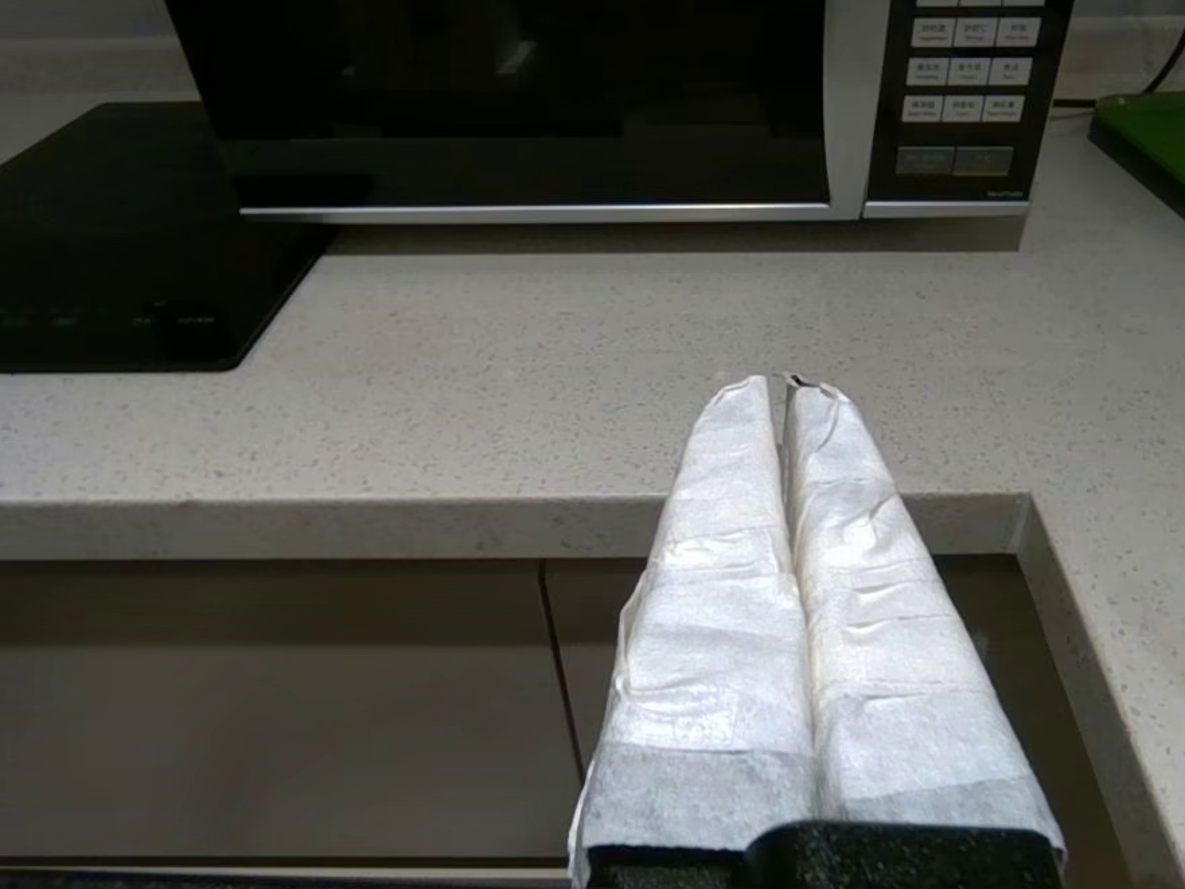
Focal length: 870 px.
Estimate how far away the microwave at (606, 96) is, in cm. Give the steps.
Physical size ≈ 48.1 cm
Opposite edges: (201, 96), (1051, 96)
Apparent size = 1051 − 201 = 850 px
Depth = focal length × physical size ÷ apparent size = 870 × 48.1 ÷ 850 = 49.2 cm
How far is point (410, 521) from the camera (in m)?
0.391
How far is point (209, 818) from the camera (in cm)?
61.4
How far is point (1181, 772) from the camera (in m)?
0.280
